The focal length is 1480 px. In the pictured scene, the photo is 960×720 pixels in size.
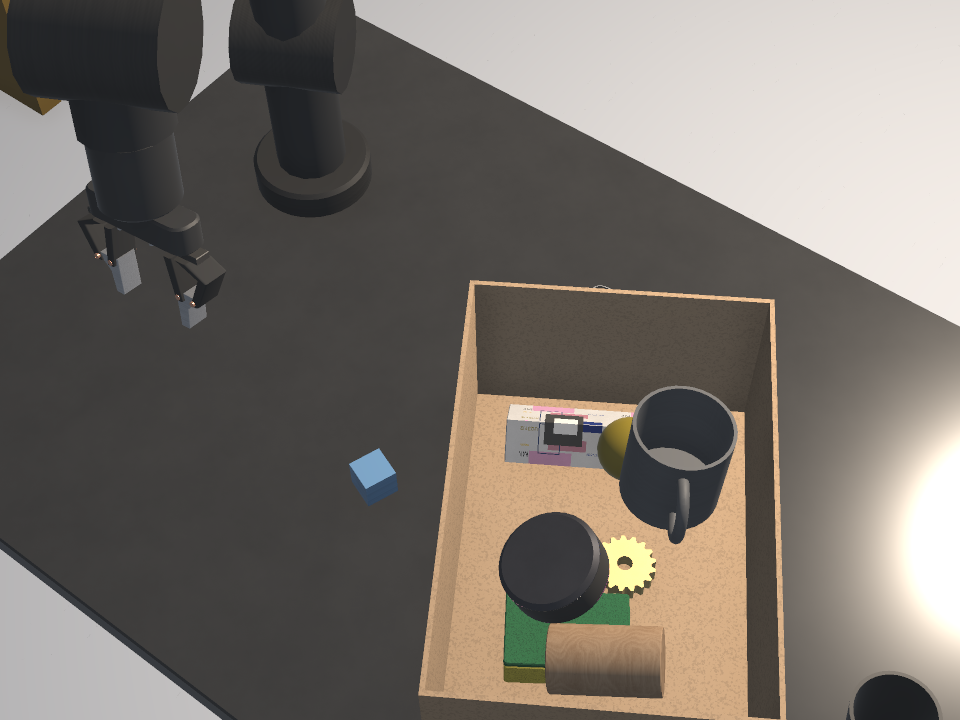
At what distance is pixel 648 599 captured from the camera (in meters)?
1.280

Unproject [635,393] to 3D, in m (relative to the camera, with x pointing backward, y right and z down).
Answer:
(-1.384, 0.145, 0.031)

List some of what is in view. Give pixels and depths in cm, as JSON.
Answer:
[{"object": "can", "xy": [554, 567], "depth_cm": 116.9}, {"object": "cylinder", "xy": [605, 660], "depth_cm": 114.4}]

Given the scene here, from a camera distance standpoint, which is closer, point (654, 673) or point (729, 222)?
point (654, 673)

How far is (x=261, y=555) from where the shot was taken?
1315 mm

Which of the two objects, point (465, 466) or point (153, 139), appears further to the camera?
point (465, 466)

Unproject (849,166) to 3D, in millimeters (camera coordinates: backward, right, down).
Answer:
(-2442, 609, -319)

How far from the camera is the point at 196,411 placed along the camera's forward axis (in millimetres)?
1405

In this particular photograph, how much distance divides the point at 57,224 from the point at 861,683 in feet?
3.044

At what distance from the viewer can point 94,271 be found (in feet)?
4.946

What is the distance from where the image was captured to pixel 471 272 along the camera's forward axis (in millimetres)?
1499

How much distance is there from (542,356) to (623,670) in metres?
0.324

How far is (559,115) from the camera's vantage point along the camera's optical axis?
99.25 inches

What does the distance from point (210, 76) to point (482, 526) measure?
149.6cm

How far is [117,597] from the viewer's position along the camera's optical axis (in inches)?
50.89

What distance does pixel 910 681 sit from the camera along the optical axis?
1.126m

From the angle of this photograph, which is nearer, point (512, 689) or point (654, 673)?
point (654, 673)
